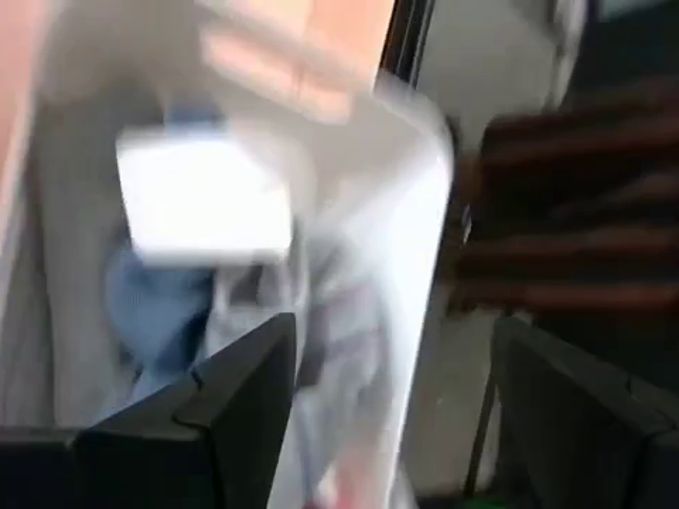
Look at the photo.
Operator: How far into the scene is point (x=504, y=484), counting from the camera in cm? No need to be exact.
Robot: 37 centimeters
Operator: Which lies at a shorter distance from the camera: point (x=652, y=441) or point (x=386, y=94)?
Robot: point (x=652, y=441)
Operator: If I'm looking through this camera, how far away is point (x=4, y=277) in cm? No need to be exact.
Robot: 13 centimeters
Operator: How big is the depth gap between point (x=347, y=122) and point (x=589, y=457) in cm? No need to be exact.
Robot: 12 centimeters
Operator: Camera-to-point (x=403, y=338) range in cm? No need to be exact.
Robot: 18 centimeters
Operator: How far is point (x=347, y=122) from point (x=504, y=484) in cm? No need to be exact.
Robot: 33 centimeters
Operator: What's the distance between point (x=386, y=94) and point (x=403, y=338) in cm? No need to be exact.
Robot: 10 centimeters
